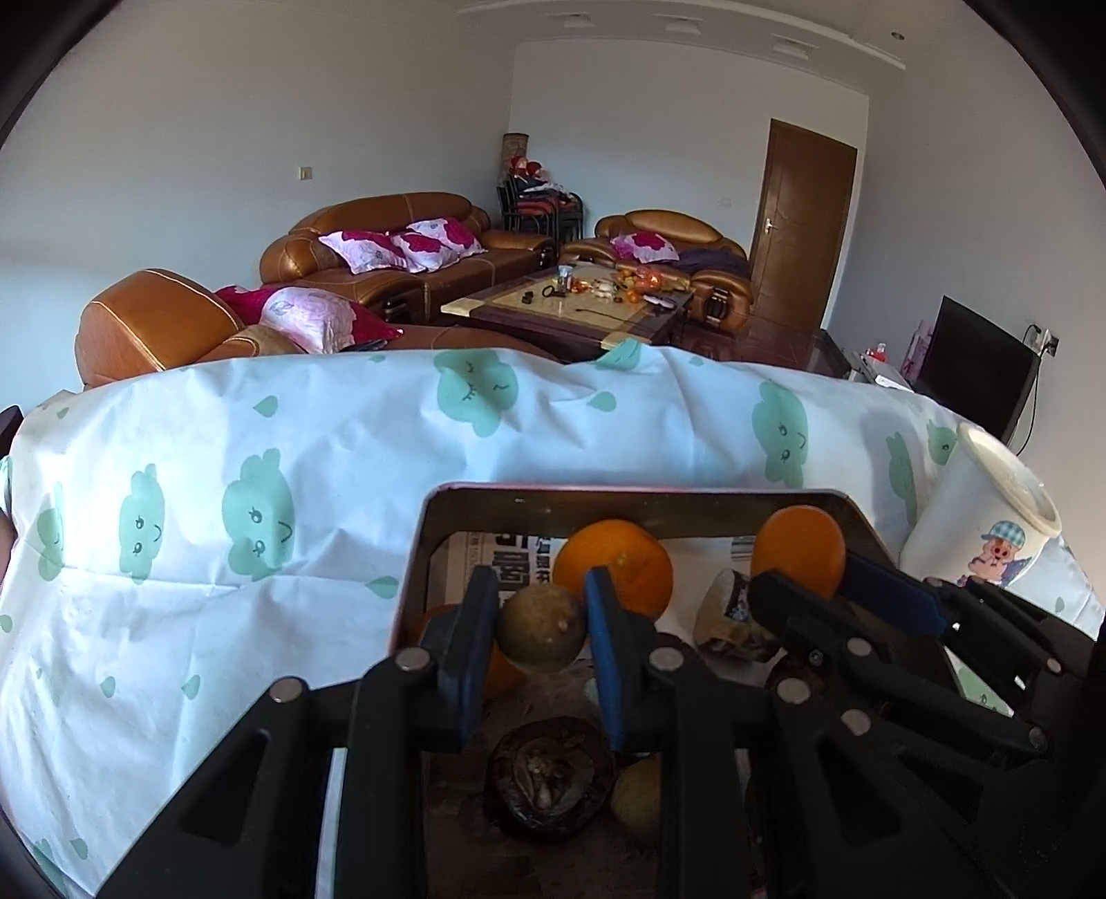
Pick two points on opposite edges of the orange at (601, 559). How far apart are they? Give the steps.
True span ≈ 4.4 cm
Edge pixels: (560, 549), (672, 579)
Apparent span = √((672 - 560)² + (579 - 549)²) = 116 px
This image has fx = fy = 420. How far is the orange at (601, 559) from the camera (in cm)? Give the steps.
Distance from the camera = focal length · true span / apparent span = 420 · 4.4 / 116 = 15.9 cm
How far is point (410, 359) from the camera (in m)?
0.20
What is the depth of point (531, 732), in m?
0.11
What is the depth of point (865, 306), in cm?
254.7
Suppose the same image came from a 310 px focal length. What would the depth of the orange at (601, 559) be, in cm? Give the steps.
Distance from the camera = focal length · true span / apparent span = 310 · 4.4 / 116 = 11.8 cm
